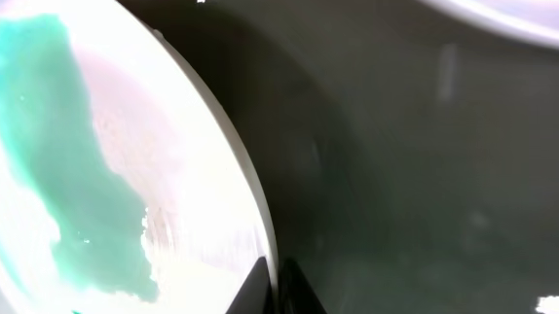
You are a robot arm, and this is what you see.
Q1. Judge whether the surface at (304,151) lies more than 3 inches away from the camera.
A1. Yes.

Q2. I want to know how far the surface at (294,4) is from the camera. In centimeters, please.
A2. Approximately 9.0 centimeters.

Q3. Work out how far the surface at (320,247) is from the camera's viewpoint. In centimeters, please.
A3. I'd estimate 10.7 centimeters.

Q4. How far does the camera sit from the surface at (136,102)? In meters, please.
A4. Looks like 0.104 meters.

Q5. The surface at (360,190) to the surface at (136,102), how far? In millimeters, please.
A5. Straight line: 78 millimeters.

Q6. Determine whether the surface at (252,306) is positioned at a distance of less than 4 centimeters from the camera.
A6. No.

